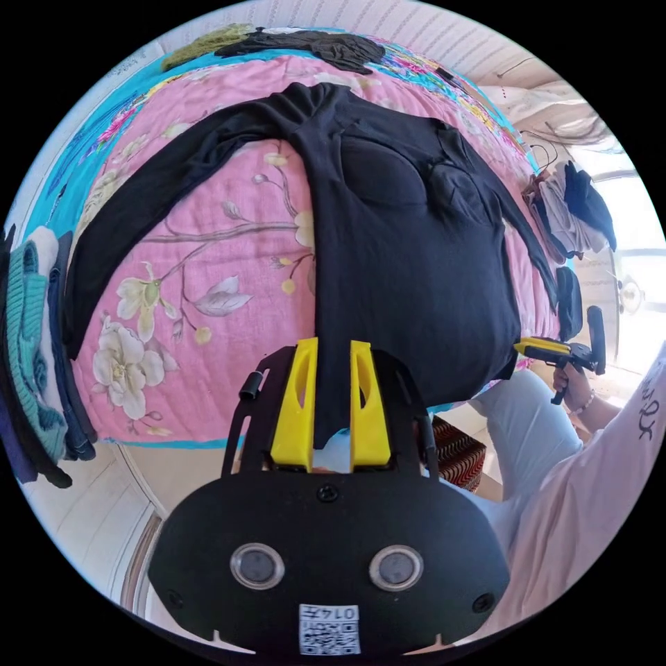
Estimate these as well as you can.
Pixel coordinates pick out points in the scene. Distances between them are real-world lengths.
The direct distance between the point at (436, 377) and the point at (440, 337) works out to 6.2 cm.
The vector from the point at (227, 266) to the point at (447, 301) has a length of 28.4 cm.
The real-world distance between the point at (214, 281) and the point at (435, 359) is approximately 29.4 cm.
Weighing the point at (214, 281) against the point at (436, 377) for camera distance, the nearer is the point at (214, 281).
